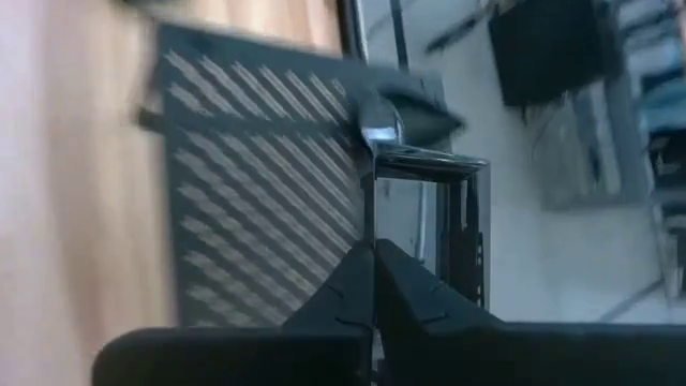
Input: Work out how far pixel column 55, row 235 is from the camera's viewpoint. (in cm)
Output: ~23.8cm.
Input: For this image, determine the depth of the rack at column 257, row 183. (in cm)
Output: ~18.5cm.
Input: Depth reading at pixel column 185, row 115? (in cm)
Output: ~16.8cm.
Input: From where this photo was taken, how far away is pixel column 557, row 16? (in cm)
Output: ~210.6cm.
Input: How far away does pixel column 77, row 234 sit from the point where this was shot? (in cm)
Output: ~24.6cm.
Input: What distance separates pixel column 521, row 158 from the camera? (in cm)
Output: ~230.3cm.
